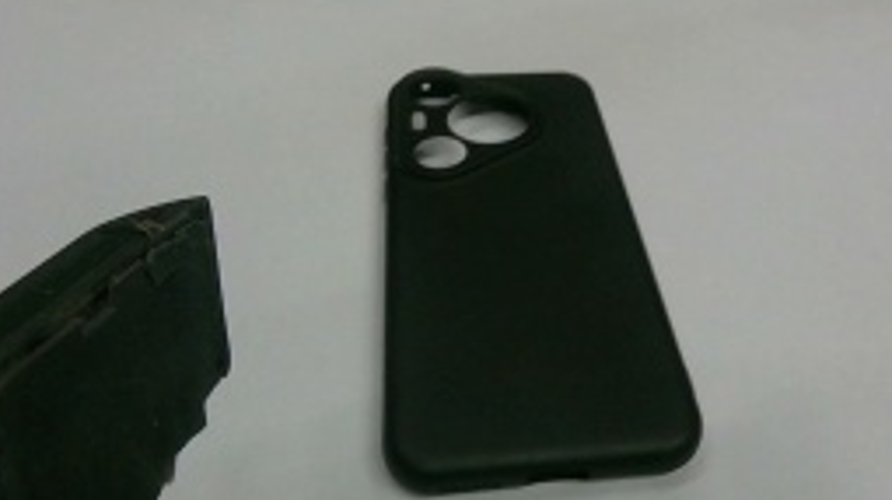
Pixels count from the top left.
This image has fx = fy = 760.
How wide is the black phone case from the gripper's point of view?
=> 75 mm.
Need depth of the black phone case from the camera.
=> 193 mm.
